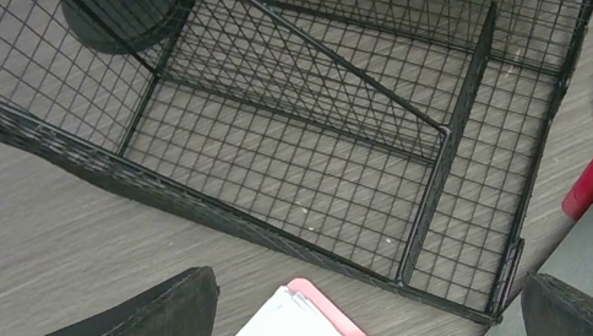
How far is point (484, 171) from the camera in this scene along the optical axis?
0.358 metres

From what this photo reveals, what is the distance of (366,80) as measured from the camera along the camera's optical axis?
276 millimetres

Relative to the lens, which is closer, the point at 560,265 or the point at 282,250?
the point at 560,265

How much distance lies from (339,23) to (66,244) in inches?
10.56

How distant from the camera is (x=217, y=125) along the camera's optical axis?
42.6cm

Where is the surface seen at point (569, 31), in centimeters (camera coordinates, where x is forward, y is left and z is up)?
(37.4, -20.1, 10.2)

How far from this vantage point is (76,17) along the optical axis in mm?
479

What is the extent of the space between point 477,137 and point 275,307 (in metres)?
0.185

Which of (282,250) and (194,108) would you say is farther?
(194,108)

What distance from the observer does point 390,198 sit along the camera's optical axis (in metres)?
0.370

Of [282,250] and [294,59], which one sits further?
[294,59]

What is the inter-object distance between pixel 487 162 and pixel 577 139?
0.065m

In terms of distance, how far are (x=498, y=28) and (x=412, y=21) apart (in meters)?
0.065

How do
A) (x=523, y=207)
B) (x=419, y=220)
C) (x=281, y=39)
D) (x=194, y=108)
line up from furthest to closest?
1. (x=194, y=108)
2. (x=281, y=39)
3. (x=523, y=207)
4. (x=419, y=220)

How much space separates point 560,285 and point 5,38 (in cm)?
50.9

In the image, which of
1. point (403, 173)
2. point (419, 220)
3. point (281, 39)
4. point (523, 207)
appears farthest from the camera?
point (281, 39)

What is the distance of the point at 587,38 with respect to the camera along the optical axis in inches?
14.55

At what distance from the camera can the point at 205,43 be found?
45.1 centimetres

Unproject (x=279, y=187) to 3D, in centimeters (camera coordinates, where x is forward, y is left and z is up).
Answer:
(39.5, 1.1, -1.4)

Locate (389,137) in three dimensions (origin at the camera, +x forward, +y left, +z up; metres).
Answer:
(0.384, -0.068, 0.022)

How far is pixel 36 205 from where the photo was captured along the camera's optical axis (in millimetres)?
442

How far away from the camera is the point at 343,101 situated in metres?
0.403

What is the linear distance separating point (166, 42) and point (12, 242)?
0.195 metres
